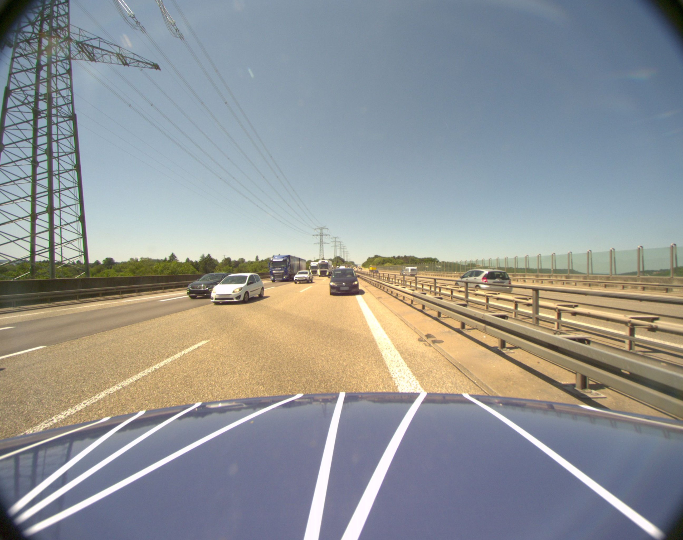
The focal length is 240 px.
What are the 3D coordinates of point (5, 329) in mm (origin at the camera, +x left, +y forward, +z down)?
(11200, 7974, 1902)

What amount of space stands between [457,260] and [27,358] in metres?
55.9

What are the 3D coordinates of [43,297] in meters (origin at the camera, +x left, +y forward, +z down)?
(15.36, 12.31, 1.29)

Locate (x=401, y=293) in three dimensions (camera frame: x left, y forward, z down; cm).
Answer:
(-224, 917, 81)

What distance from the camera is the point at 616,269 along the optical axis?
21317mm

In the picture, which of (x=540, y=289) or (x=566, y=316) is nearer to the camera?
(x=566, y=316)

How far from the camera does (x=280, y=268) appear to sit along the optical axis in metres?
33.6

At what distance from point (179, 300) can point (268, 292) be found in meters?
5.91

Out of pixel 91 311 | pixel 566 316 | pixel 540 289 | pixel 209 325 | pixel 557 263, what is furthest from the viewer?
pixel 557 263

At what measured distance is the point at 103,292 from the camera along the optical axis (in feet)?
50.3

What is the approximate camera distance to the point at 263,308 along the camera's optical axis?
35.9 ft

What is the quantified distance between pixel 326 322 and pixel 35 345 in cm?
750

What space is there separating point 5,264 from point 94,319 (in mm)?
37669

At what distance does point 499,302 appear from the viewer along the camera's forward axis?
718cm

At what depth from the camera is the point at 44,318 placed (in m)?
10.1

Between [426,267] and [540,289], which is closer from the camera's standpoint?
[540,289]

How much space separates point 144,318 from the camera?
918cm

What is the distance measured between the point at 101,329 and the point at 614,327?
12.8m

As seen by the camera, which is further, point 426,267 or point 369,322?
point 426,267

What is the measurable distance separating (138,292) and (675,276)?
40437 mm

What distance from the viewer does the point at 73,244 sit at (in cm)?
3402

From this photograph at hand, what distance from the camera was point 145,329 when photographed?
7408 mm

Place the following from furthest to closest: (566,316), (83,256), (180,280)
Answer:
1. (83,256)
2. (180,280)
3. (566,316)
